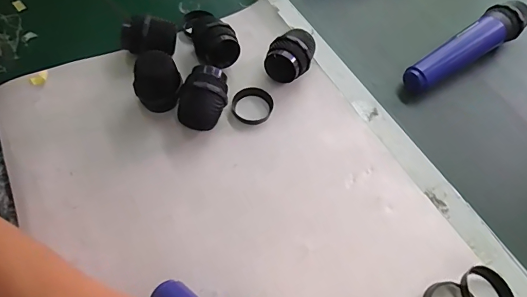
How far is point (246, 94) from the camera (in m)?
0.429
